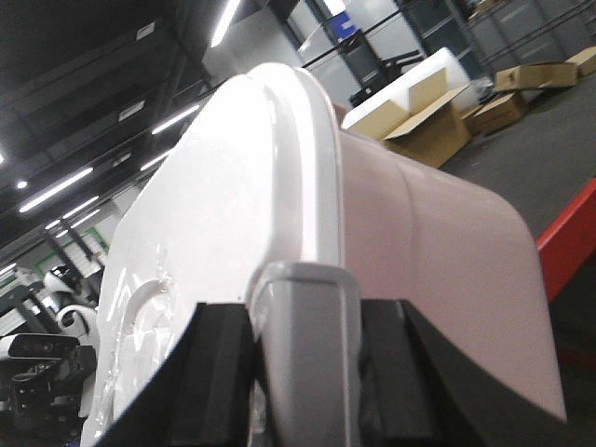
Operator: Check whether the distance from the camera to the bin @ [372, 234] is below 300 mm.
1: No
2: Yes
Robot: 2: Yes
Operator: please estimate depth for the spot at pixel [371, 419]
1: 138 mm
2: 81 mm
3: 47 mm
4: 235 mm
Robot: 2: 81 mm
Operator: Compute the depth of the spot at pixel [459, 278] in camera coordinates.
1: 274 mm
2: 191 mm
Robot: 2: 191 mm
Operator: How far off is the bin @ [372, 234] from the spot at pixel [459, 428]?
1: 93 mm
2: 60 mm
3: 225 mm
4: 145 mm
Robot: 1: 93 mm
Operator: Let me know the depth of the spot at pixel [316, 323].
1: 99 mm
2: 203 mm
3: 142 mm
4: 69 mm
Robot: 1: 99 mm
